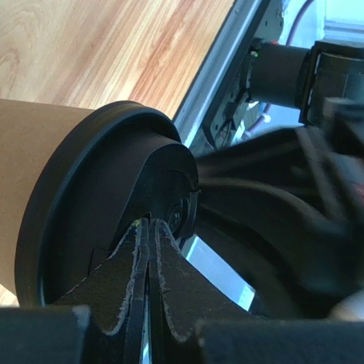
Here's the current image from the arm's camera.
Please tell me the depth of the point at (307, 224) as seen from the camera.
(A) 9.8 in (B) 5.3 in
B
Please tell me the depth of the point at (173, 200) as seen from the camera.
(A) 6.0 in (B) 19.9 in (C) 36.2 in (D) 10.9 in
A
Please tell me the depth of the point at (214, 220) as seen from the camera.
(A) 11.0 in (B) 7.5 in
B
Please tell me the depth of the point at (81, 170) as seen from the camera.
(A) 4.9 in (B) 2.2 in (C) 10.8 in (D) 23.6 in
A
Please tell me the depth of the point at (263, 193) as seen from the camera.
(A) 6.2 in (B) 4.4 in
A
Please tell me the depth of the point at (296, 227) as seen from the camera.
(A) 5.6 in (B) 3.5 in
A
